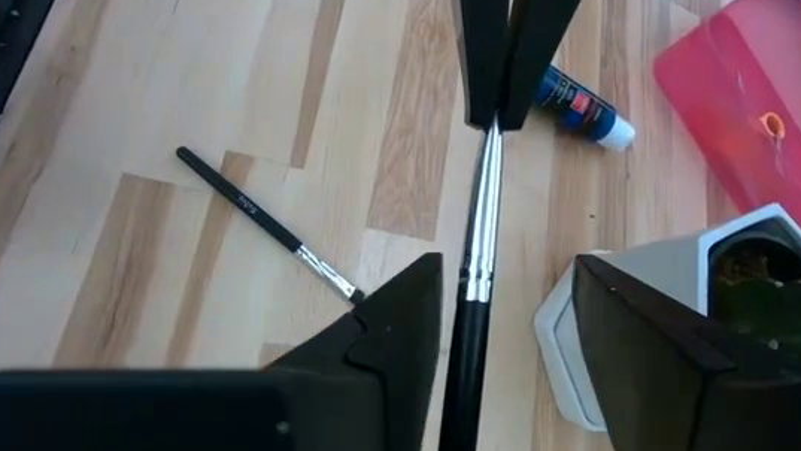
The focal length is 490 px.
<question>Swiping the blue paint bottle located at (588, 115) away from the gripper: left or right, from the camera's view?</question>
<answer>right</answer>
<question>Which statement about distance from the camera is true: the blue paint bottle located at (588, 115) is nearer or the silver ferrule located at (479, 260) is nearer?</question>
<answer>the silver ferrule is nearer</answer>
